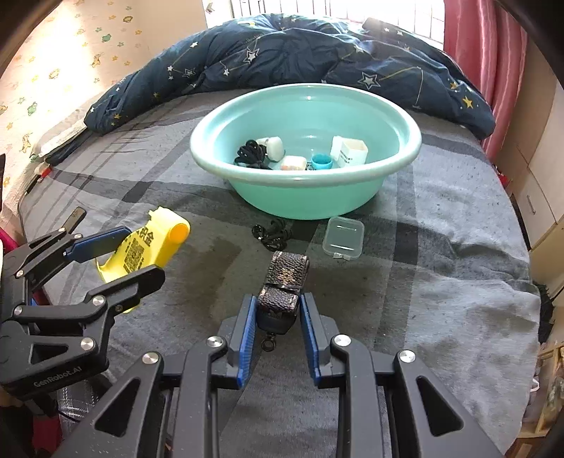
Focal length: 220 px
the point at [365, 400] z-depth (cm) = 4.9
the point at [386, 264] depth (cm) = 19.7
range to the point at [455, 323] (cm) = 13.8
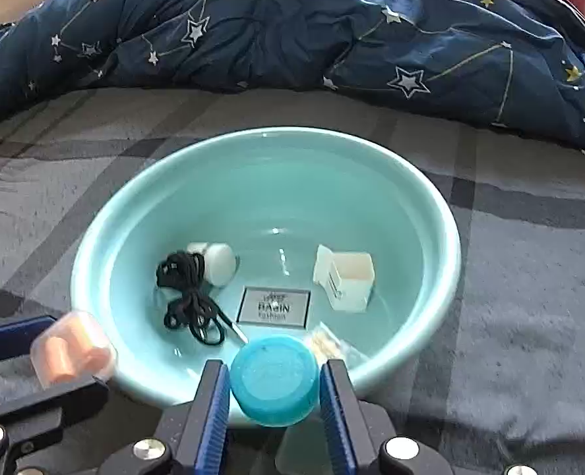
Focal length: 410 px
the point at [432, 174] z-depth (cm) = 45.5
the point at [547, 412] depth (cm) = 23.8
range to the point at [394, 106] (cm) = 55.9
